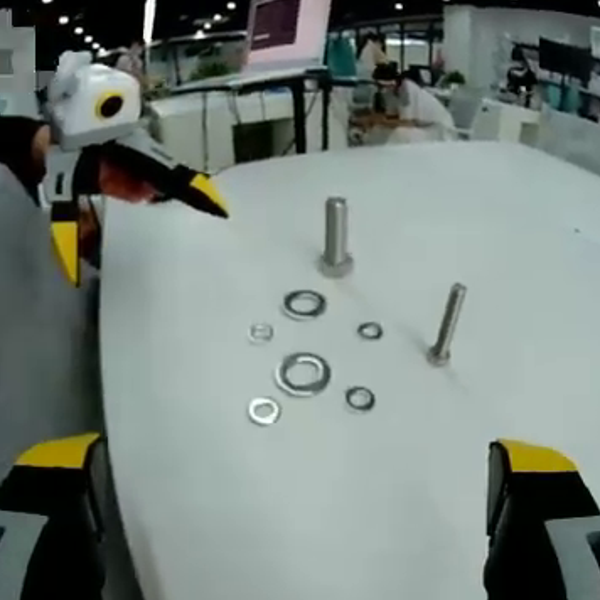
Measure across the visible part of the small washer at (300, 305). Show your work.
True size ≈ 3.3 cm
Edges: (283, 305), (326, 305)
Size in the image = 326 − 283 = 43 px
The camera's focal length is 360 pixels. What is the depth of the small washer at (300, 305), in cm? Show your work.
Distance from the camera = focal length × true size ÷ size in the image = 360 × 3.3 ÷ 43 = 27.6 cm
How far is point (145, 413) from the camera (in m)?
0.20
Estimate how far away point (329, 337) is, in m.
0.25
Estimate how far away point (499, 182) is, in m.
0.53
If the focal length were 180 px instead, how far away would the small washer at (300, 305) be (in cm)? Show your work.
Distance from the camera = focal length × true size ÷ size in the image = 180 × 3.3 ÷ 43 = 13.8 cm
